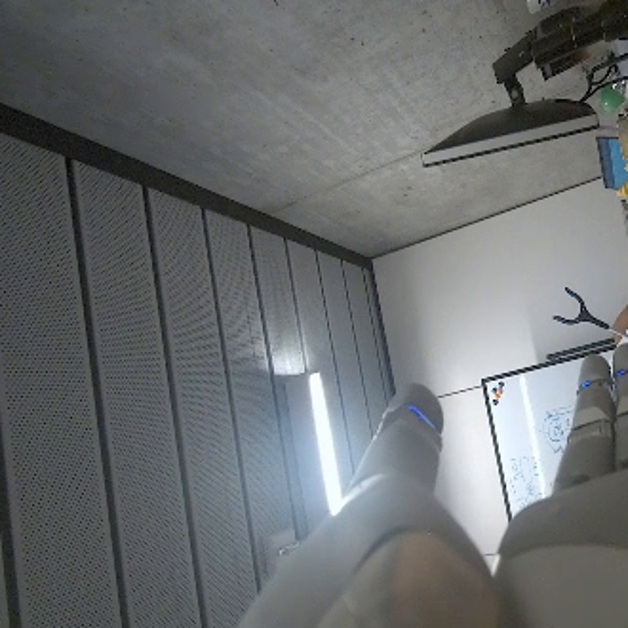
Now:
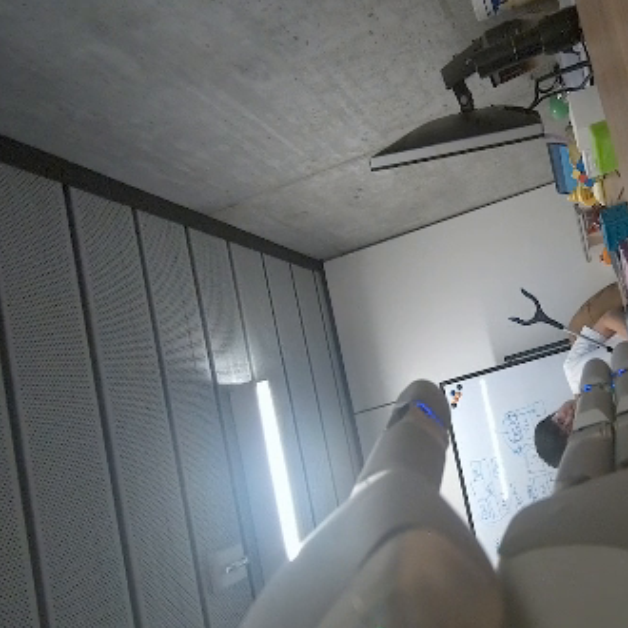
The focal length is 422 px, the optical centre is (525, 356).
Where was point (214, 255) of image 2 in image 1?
[273, 253]
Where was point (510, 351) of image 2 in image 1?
[553, 349]
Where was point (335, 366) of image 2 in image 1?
[382, 360]
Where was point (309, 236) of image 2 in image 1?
[360, 234]
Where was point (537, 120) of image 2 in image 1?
[589, 112]
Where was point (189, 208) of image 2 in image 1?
[251, 208]
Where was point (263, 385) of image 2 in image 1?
[315, 377]
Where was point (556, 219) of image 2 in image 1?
[603, 215]
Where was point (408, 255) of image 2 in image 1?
[453, 253]
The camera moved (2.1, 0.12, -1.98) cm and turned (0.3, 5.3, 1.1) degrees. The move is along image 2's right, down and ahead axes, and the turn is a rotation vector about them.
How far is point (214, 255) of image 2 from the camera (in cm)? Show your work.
In image 1: (273, 253)
Lens distortion: small, but non-square pixels can throw off triangulation
Estimated depth ≈ 184.8 cm
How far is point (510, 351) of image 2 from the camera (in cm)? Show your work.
In image 1: (553, 349)
Lens distortion: small
Without the rotation = (553, 349) rotated by (-0.3, -5.3, -1.1) degrees = (514, 351)
Parallax in x = 514 - 510 = 4 px, too small to triangulate
Estimated depth ≈ 240.5 cm
